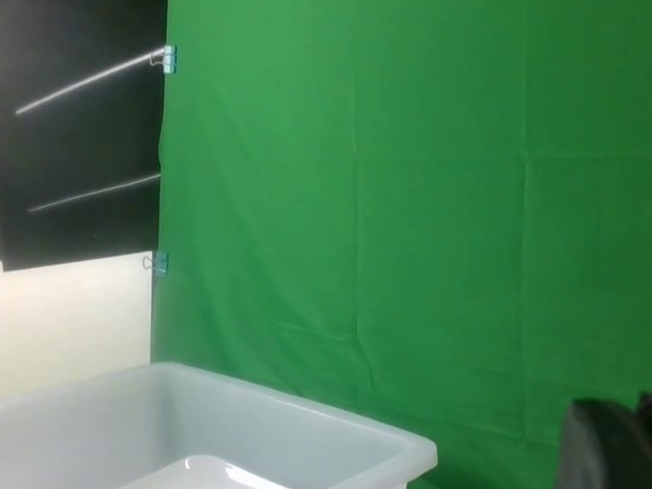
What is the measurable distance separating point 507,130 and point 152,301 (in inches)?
21.49

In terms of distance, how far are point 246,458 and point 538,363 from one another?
0.35 metres

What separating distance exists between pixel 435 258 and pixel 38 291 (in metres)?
0.68

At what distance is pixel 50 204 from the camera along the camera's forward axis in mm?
1176

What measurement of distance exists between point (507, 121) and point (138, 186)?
0.60m

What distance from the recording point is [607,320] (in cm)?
69.3

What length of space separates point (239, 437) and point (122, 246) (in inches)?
17.31

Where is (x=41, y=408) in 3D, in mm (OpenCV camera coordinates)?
(-294, 170, 872)

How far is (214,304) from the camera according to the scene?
100.7 cm

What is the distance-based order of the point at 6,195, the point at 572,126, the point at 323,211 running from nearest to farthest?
the point at 572,126, the point at 323,211, the point at 6,195

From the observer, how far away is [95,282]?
1.27 meters

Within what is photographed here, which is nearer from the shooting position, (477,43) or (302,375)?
(477,43)

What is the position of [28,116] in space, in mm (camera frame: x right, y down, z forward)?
(-403, -173, 1138)

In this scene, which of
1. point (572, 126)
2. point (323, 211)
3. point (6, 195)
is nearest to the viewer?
point (572, 126)

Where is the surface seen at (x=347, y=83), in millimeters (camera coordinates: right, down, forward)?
(22, -162, 849)

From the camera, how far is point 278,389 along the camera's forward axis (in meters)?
0.95

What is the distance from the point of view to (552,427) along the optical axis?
0.73 m

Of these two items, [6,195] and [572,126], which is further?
[6,195]

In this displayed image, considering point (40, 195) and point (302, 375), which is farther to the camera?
point (40, 195)

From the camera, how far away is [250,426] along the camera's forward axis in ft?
2.98

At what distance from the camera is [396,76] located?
0.81 metres

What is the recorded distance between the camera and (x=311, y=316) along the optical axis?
2.974 feet

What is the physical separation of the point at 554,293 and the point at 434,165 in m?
0.16
